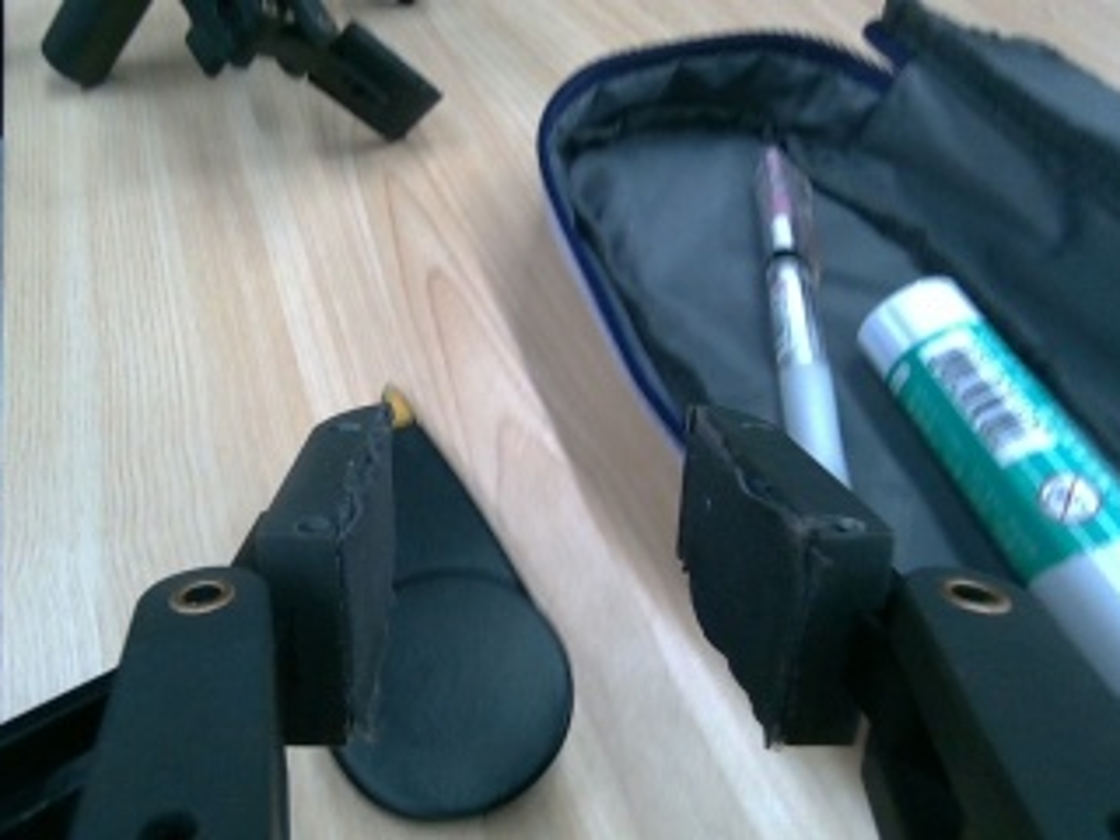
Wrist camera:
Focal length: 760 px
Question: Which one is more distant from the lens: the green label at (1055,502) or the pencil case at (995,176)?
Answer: pencil case

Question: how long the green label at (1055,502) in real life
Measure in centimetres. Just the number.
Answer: 5.5

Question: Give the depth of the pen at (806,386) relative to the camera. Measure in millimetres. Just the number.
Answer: 179

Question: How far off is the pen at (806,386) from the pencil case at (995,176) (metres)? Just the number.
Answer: 0.090

